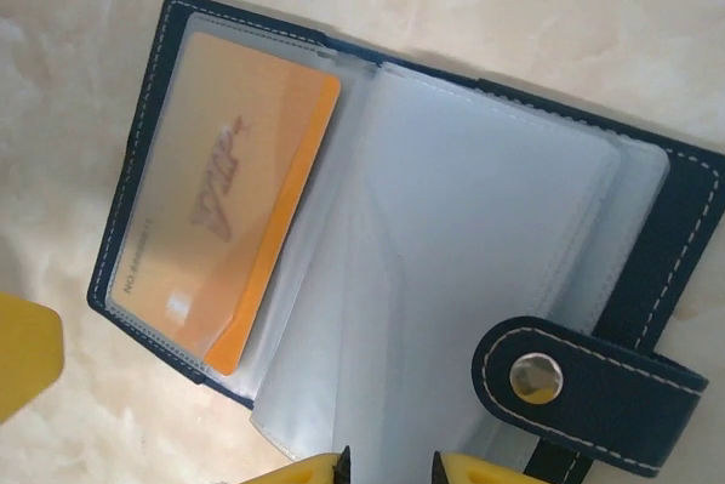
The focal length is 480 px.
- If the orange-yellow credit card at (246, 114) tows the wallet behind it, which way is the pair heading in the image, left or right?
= left
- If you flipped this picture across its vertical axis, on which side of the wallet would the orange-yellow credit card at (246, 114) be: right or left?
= right
